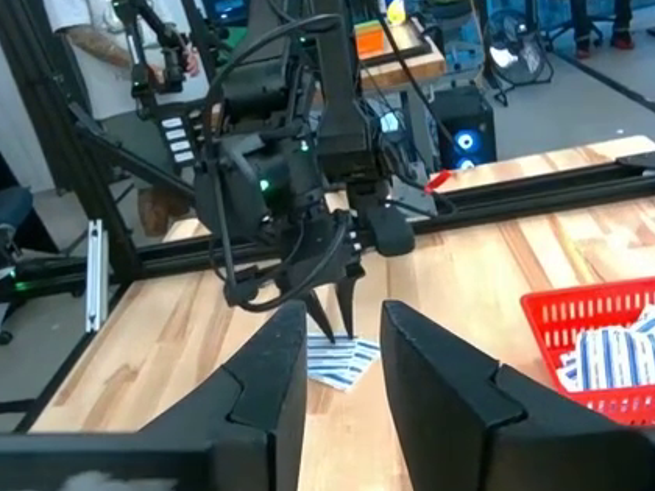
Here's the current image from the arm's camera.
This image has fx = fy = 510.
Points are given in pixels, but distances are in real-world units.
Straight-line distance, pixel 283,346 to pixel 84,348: 62.4 cm.
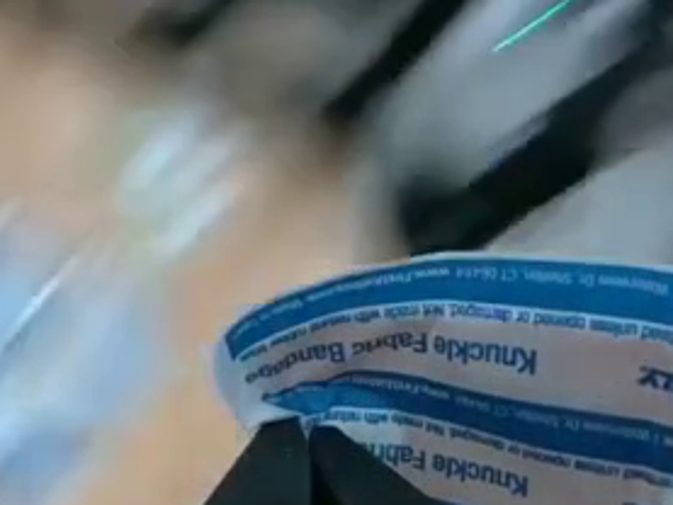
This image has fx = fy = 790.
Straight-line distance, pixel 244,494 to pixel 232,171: 56.4 cm.
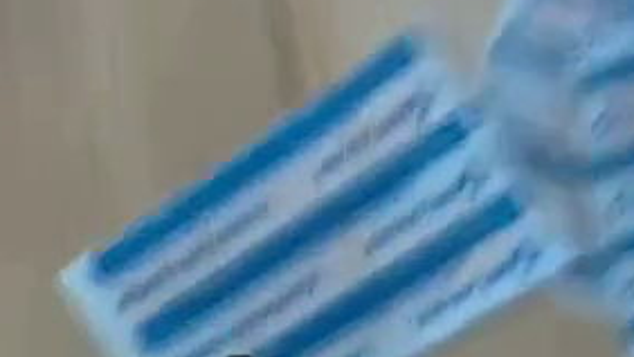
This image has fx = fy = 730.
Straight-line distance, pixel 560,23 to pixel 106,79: 9.0 cm.
